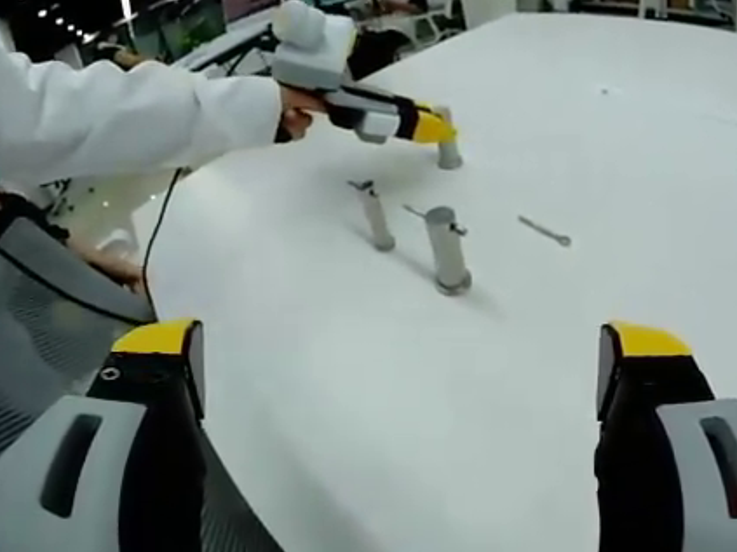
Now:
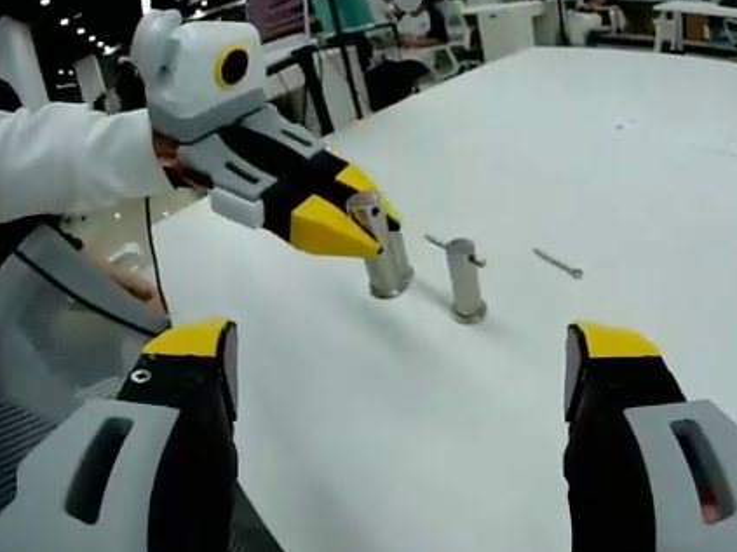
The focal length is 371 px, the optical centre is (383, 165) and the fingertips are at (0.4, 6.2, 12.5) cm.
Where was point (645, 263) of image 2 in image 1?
[637, 231]
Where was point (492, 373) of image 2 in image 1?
[478, 346]
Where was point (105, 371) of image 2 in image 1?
[92, 362]
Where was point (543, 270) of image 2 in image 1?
[529, 238]
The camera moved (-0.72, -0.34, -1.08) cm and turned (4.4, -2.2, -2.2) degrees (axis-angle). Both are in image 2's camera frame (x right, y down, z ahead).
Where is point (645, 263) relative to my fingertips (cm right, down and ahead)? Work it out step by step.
Match in image 1: (637, 231)
Lens distortion: too large to triangulate
Depth ≈ 23.7 cm
Right of the camera ≈ 21.1 cm
Down from the camera ≈ 8.0 cm
Offset = (right, down, depth) - fingertips = (21.1, 8.0, 23.7) - (0.4, 6.2, 12.5) = (20.7, 1.8, 11.2) cm
Would the fingertips close on that exact spot? no
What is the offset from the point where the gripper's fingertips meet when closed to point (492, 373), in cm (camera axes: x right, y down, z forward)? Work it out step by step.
Match in image 1: (478, 346)
Lens distortion: too large to triangulate
Depth ≈ 20.1 cm
Right of the camera ≈ 6.9 cm
Down from the camera ≈ 13.2 cm
Offset = (right, down, depth) - fingertips = (6.9, 13.2, 20.1) - (0.4, 6.2, 12.5) = (6.5, 7.0, 7.6) cm
Would the fingertips close on that exact spot? no
